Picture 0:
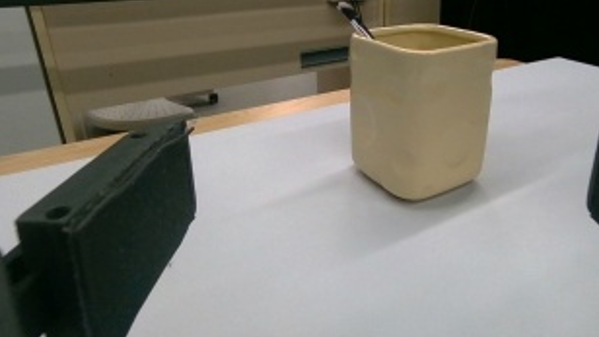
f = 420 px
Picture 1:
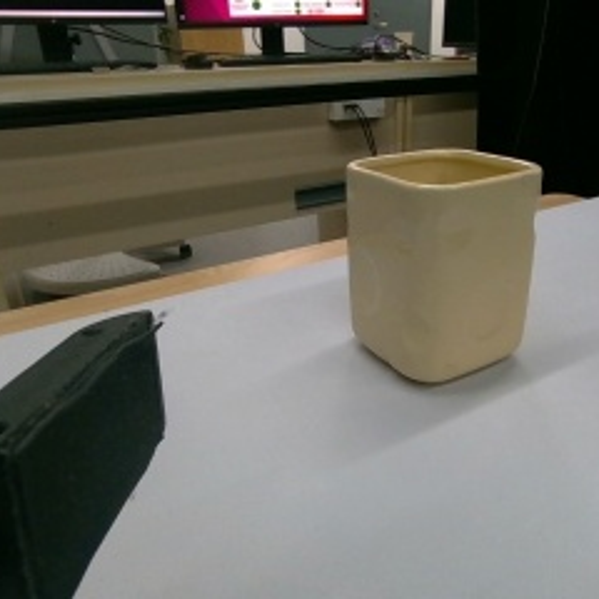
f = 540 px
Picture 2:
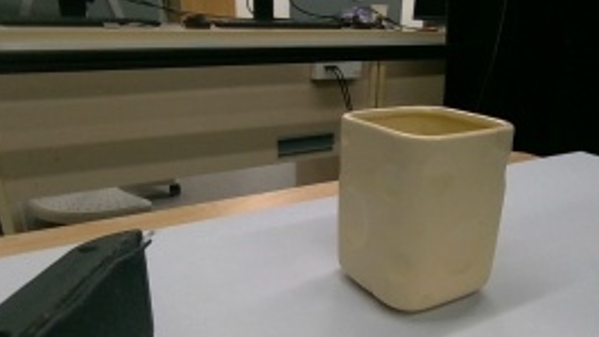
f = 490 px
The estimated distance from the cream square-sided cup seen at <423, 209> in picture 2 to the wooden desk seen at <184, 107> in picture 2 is 49.7 inches.
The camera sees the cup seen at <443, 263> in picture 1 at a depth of 10.1 inches.
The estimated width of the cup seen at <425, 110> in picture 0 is 3.9 inches.
